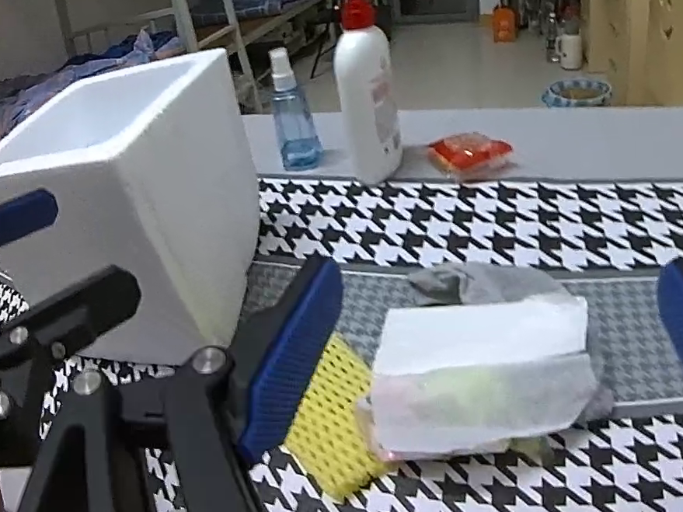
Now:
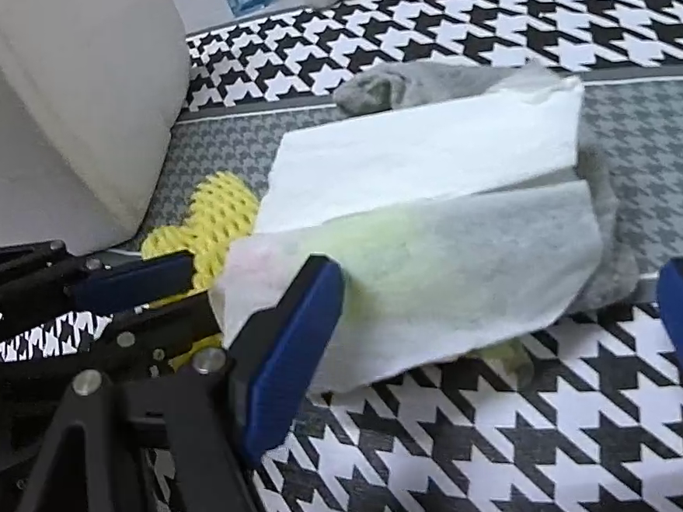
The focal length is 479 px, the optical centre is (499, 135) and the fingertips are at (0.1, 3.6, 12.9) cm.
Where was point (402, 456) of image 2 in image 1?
[472, 504]
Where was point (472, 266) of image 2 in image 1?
[527, 396]
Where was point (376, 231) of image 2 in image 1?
[473, 378]
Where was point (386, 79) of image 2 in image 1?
[456, 275]
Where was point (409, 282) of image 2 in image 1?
[491, 405]
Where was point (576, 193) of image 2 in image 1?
[583, 360]
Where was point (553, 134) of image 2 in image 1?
[573, 334]
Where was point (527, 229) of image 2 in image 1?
[557, 377]
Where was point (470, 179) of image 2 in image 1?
[527, 354]
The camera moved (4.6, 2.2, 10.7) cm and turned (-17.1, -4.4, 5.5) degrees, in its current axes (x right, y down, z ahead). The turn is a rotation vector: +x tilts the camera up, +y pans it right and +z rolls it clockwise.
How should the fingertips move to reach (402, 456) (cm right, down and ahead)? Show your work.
Match in image 1: (472, 504)
Lens distortion: too large to triangulate
Estimated depth ≈ 11.7 cm
Right of the camera ≈ -2.9 cm
Down from the camera ≈ 9.6 cm
Offset = (right, down, depth) - fingertips = (-2.9, 9.6, 11.7) - (0.1, 3.6, 12.9) = (-3.0, 6.0, -1.2) cm
Between the fingers? no
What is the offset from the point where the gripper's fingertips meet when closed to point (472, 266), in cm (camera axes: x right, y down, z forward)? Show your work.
Match in image 1: (527, 396)
Lens distortion: too large to triangulate
Estimated depth ≈ 12.0 cm
Right of the camera = (x - centre x) * depth / focal length = (472 - 499) * 12.0 / 479 = -0.7 cm
Down from the camera = (y - centre y) * depth / focal length = (266 - 135) * 12.0 / 479 = 3.3 cm
Offset = (right, down, depth) - fingertips = (-0.7, 3.3, 12.0) - (0.1, 3.6, 12.9) = (-0.8, -0.3, -0.9) cm
Between the fingers? yes
